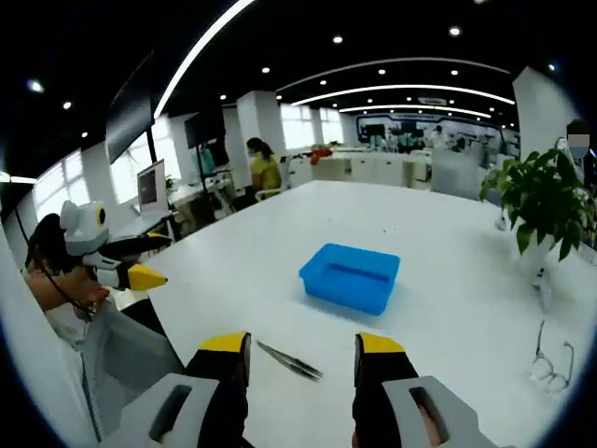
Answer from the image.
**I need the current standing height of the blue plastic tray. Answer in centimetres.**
It stands 5.2 cm high.

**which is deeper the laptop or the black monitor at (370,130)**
The black monitor lies farther out.

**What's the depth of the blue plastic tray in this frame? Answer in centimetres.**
It's roughly 38.4 cm from the lens.

